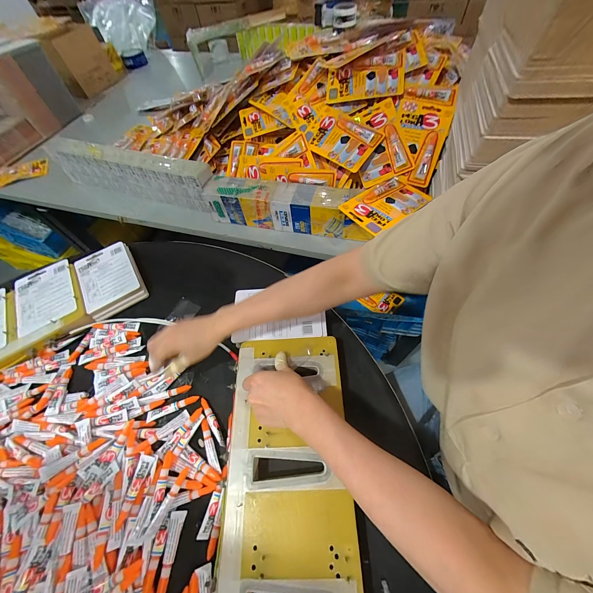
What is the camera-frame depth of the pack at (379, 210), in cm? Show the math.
Opposite edges: (339, 208), (430, 197)
Physical span across the line of sight ≈ 19.1 cm
Apparent span = √((430 - 339)² + (208 - 197)²) = 92 px
Focal length ≈ 250 px
Distance from the camera = focal length × physical span / apparent span = 250 × 19.1 / 92 = 51.9 cm
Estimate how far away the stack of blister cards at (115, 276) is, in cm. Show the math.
Opposite edges: (95, 252), (121, 311)
Physical span across the line of sight ≈ 14.5 cm
Apparent span = √((121 - 95)² + (311 - 252)²) = 64 px
Distance from the camera = focal length × physical span / apparent span = 250 × 14.5 / 64 = 56.6 cm
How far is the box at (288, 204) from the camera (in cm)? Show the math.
Opposite edges: (212, 214), (368, 233)
Physical span across the line of sight ≈ 37.8 cm
Apparent span = √((368 - 212)² + (233 - 214)²) = 157 px
Distance from the camera = focal length × physical span / apparent span = 250 × 37.8 / 157 = 60.2 cm
